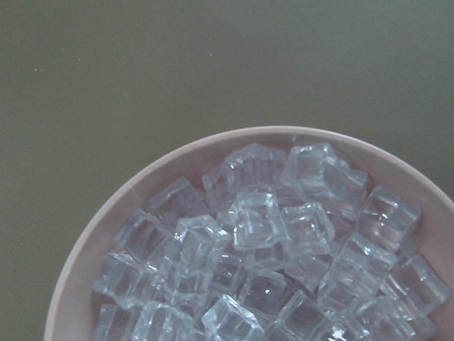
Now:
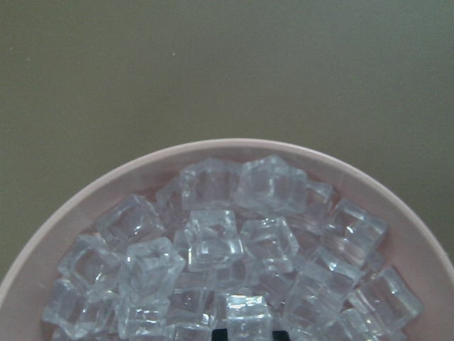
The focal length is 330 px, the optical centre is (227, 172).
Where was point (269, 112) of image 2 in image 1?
[302, 110]
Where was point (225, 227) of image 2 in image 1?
[269, 209]
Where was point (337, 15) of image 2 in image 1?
[368, 20]
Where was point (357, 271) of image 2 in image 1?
[392, 256]
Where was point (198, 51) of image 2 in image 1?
[235, 52]
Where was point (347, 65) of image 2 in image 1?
[378, 67]
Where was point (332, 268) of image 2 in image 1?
[367, 253]
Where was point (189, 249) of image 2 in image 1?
[234, 230]
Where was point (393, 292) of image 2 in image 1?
[421, 279]
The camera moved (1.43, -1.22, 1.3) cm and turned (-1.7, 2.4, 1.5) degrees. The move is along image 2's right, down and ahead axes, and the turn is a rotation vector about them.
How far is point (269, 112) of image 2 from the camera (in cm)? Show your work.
In image 1: (302, 110)
Lens distortion: small
Without the rotation = (302, 110) rotated by (1.7, -2.4, -1.5) degrees = (286, 99)
Parallax in x = 286 - 269 = 17 px
Pixels from centre = 286 - 227 = 59 px
Depth = (focal length * move right - pixels from centre * move ahead) / parallax = (330 * 1.43 - 59 * 1.3) / 17 = (471.9 - 76.7) / 17 = 395.2 / 17 = 23.2 cm
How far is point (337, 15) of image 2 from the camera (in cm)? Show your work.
In image 1: (368, 20)
Lens distortion: small
Without the rotation = (368, 20) rotated by (1.7, -2.4, -1.5) degrees = (350, 7)
Parallax in x = 350 - 337 = 13 px
Pixels from centre = 350 - 227 = 123 px
Depth = (focal length * move right - pixels from centre * move ahead) / parallax = (330 * 1.43 - 123 * 1.3) / 13 = (471.9 - 159.9) / 13 = 312 / 13 = 24.0 cm
